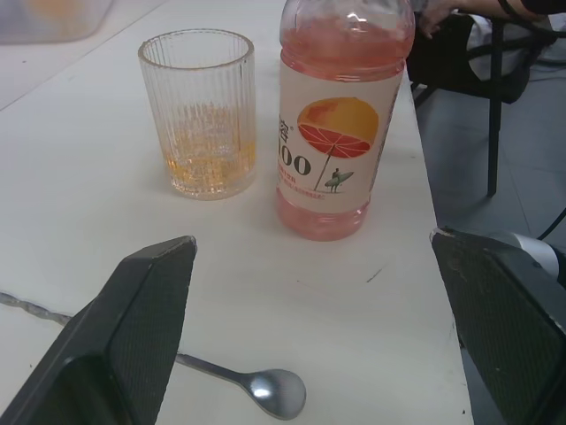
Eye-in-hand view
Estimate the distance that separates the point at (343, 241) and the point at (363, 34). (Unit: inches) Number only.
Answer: 4.9
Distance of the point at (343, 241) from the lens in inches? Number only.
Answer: 9.1
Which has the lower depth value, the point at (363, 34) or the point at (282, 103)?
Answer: point at (363, 34)
